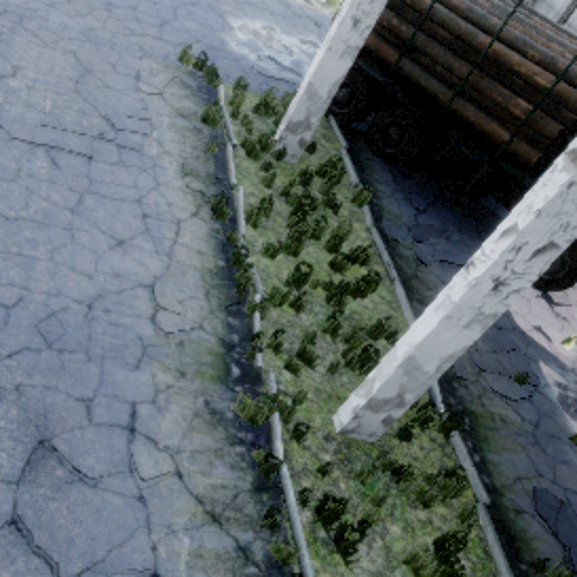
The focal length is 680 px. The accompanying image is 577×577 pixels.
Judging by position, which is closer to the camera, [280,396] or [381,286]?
[280,396]

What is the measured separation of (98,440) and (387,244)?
26.4ft

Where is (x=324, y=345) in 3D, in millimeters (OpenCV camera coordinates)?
(466, 903, 10500)

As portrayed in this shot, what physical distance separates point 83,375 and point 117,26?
10.6 meters

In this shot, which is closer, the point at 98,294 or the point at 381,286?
the point at 98,294

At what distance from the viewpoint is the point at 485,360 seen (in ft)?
40.2

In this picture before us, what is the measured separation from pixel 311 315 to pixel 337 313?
550mm

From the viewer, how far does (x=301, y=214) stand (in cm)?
1295

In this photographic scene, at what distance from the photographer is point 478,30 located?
1455cm

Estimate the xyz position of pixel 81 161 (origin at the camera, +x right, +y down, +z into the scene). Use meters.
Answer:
(-3.51, -2.10, 11.06)

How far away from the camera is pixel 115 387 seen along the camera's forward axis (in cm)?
793

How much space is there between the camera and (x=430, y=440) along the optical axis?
10032 mm

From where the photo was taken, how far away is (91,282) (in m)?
9.08

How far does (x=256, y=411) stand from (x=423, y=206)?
28.2ft

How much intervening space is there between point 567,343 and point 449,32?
21.6ft

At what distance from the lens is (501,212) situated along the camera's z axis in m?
17.5

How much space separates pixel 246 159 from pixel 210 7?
7.67 meters

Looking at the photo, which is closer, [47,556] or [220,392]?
[47,556]

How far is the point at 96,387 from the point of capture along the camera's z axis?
7794 millimetres

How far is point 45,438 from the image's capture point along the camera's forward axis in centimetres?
695

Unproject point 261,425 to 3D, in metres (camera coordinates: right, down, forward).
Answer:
(-0.40, 1.79, 8.65)

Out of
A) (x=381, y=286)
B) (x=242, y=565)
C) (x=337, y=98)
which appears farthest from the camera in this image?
(x=337, y=98)

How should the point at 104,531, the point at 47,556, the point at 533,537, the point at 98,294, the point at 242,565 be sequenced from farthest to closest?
the point at 533,537
the point at 98,294
the point at 242,565
the point at 104,531
the point at 47,556
